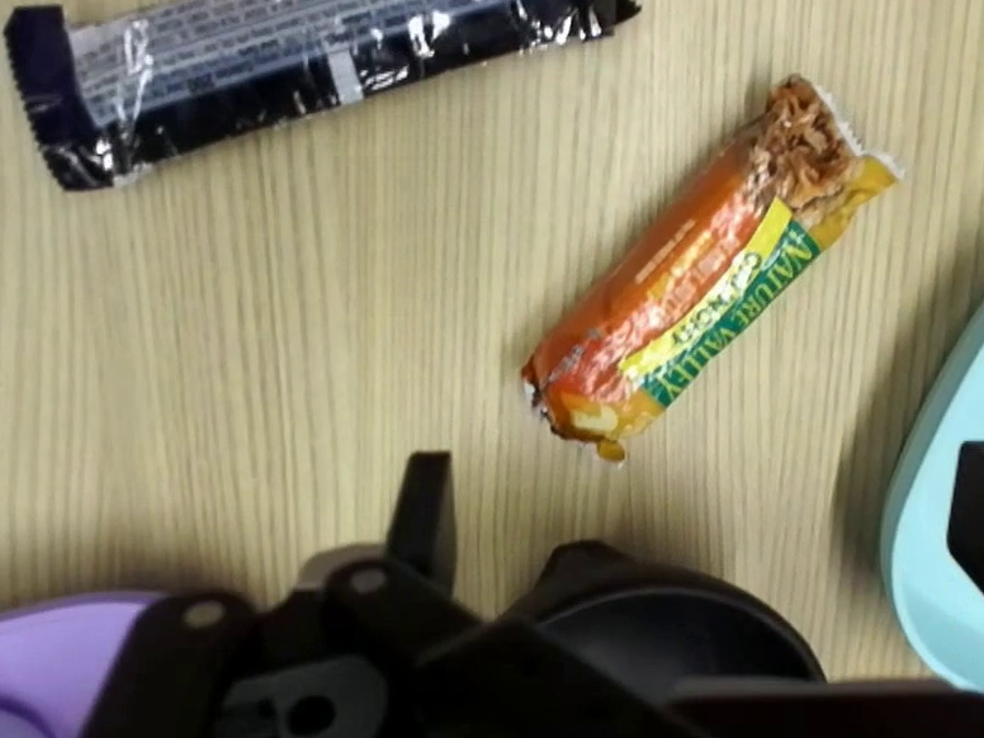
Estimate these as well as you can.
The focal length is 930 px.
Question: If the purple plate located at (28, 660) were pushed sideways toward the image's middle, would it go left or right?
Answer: right

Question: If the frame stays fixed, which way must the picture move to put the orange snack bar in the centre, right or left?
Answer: left

